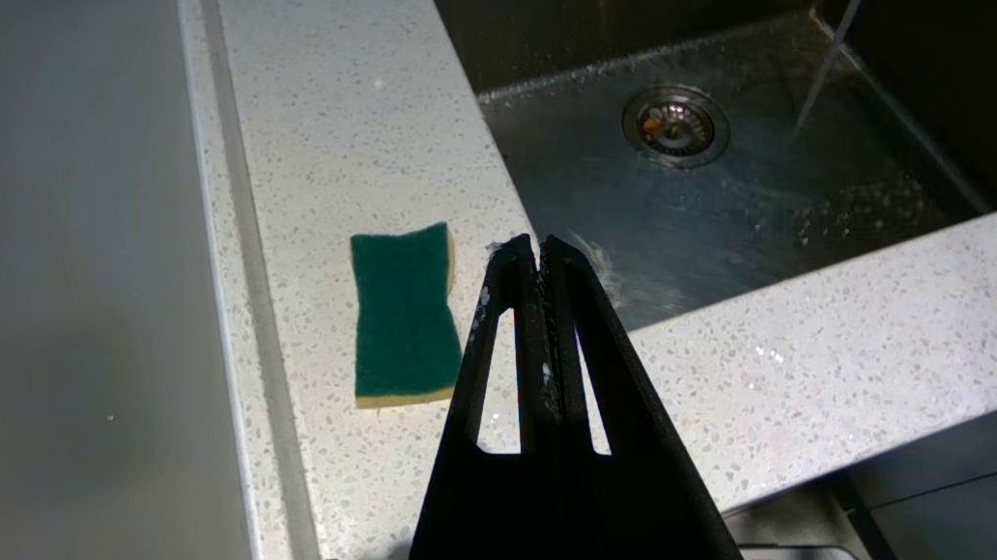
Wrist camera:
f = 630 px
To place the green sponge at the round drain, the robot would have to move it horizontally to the right in the image.
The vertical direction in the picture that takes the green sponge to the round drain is up.
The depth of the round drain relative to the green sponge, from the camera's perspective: farther.
